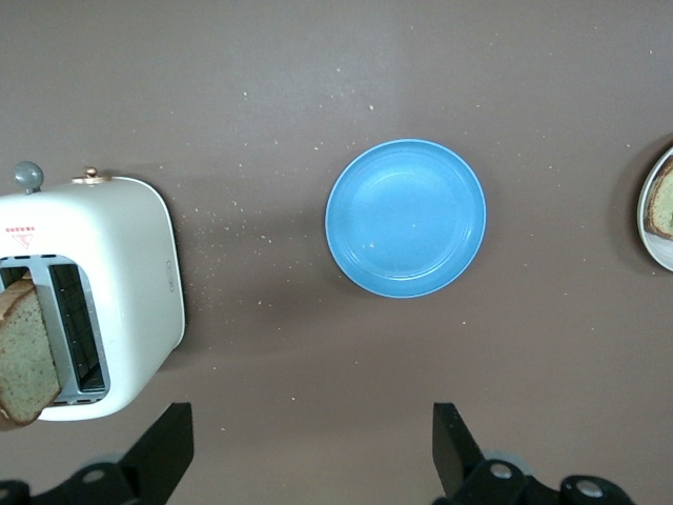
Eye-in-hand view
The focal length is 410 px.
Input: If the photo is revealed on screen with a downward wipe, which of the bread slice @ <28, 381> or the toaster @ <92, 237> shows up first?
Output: the toaster
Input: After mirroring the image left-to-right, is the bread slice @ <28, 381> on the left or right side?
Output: right
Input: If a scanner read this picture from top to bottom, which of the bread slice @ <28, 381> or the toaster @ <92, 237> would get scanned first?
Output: the toaster
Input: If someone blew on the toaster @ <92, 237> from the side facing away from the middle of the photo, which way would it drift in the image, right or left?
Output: right
